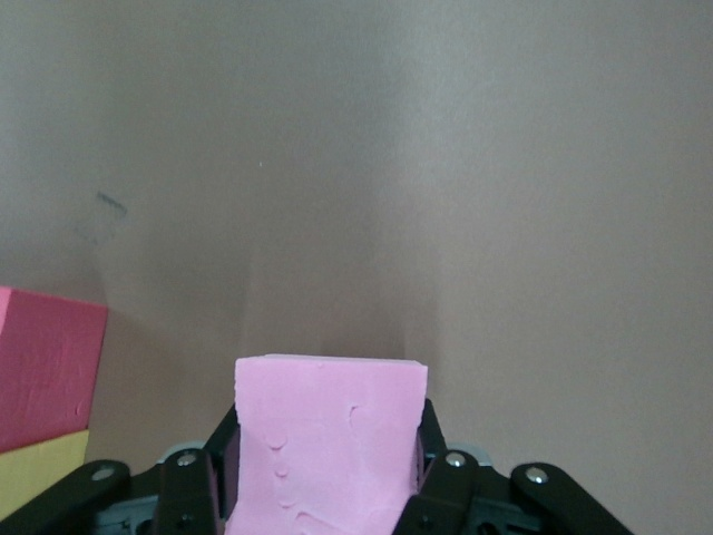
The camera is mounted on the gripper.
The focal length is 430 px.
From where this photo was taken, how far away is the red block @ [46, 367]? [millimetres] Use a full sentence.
Looking through the camera, the red block @ [46, 367] is about 176 mm away.
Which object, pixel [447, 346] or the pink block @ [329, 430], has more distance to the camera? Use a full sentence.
Checking pixel [447, 346] against the pink block @ [329, 430], the farther from the camera turns out to be pixel [447, 346].
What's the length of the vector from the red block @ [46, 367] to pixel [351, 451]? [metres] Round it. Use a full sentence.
The vector from the red block @ [46, 367] to pixel [351, 451] has a length of 0.13 m.
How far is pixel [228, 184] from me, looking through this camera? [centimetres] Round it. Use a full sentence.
In this image, the depth of pixel [228, 184] is roughly 22 cm.
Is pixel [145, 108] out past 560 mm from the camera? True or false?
False
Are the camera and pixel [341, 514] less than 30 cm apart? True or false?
True
